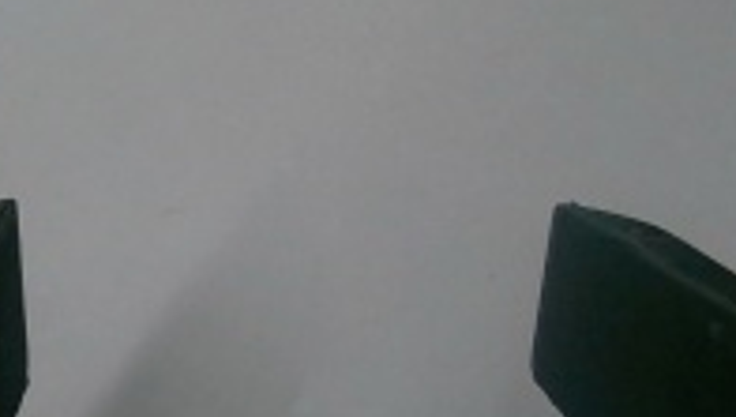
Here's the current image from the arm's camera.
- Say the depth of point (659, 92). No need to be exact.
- 22 centimeters.
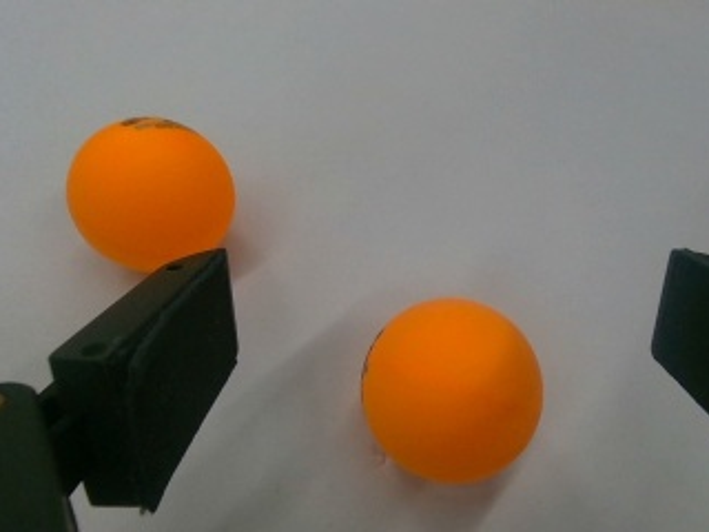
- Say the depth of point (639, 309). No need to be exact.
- 15 centimeters.
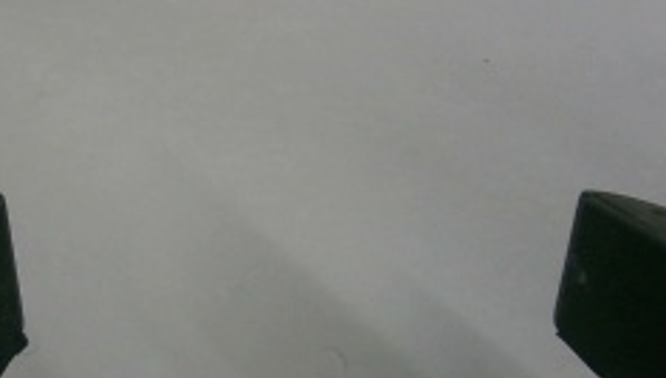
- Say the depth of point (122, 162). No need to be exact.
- 17 centimeters.
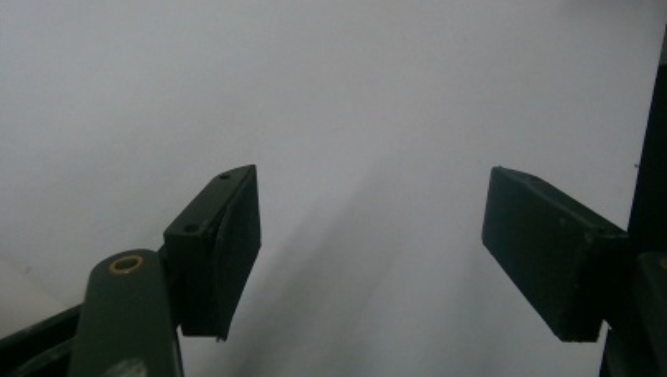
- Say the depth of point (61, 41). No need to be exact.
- 16 centimeters.
